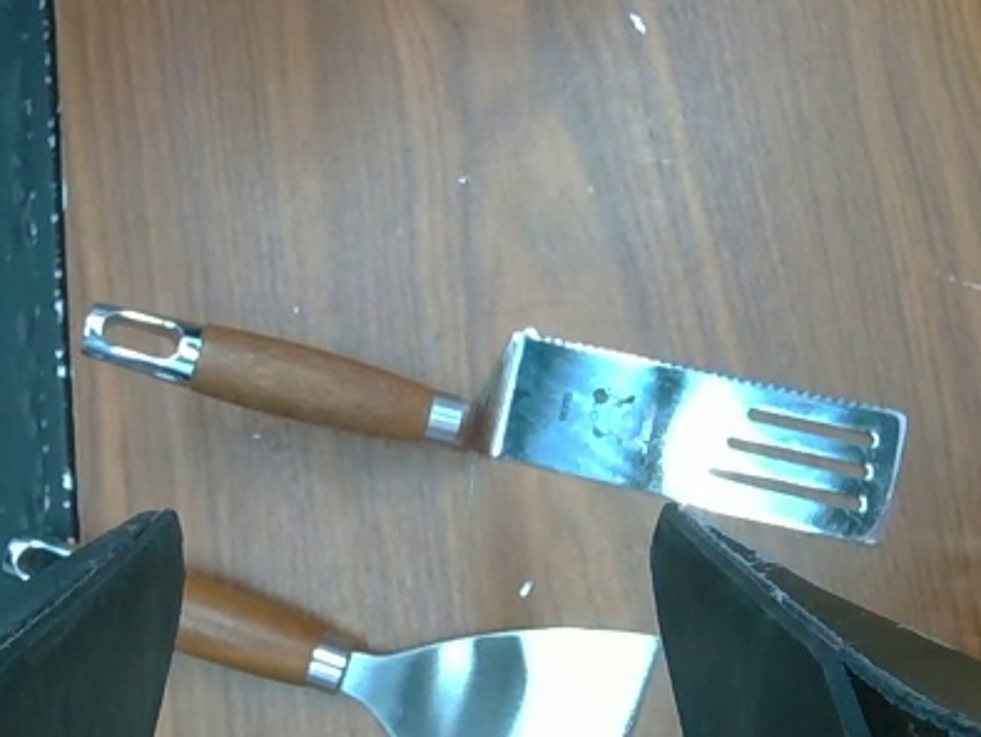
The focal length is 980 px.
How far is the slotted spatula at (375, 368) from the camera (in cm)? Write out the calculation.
True size ≈ 27.0 cm
Endpoints: (93, 307), (891, 480)
Size in pixels = √((891 - 93)² + (480 - 307)²) = 817 px
Distance = focal length · true size / size in pixels = 980 · 27.0 / 817 = 32.4 cm
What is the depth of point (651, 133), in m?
0.36
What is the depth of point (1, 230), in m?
0.38
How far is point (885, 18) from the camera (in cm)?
35.4
